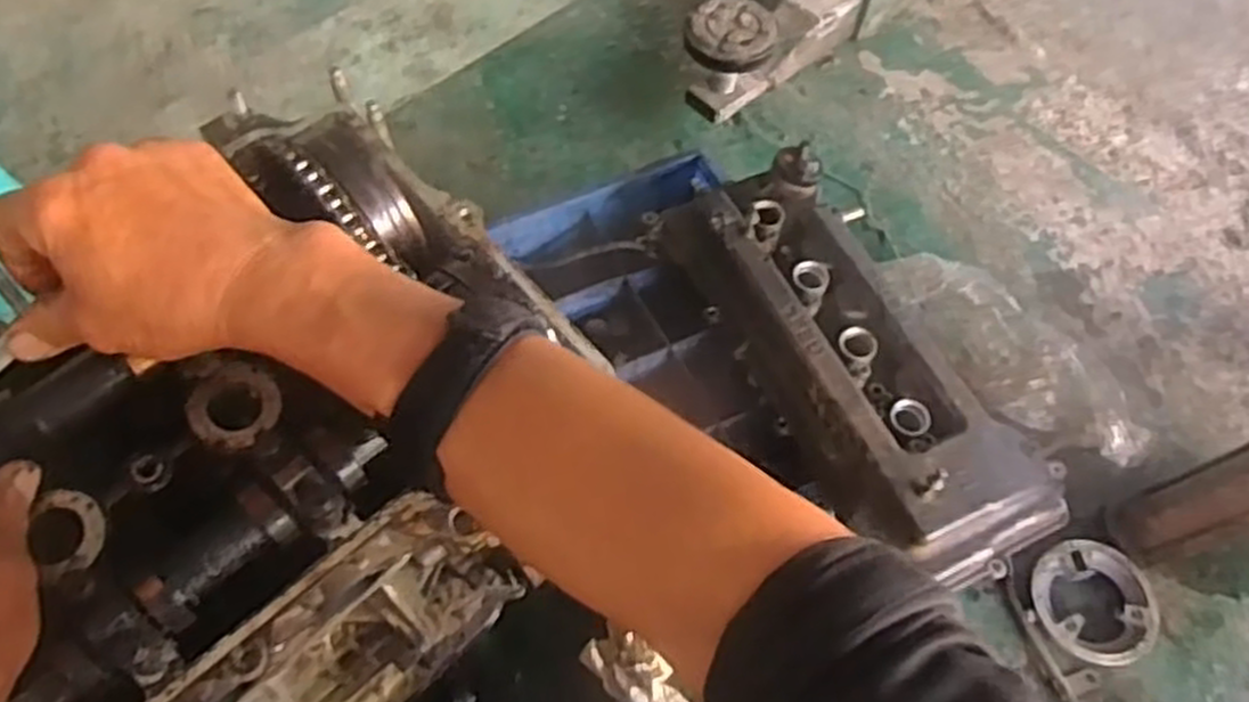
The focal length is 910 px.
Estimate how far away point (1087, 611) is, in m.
0.893
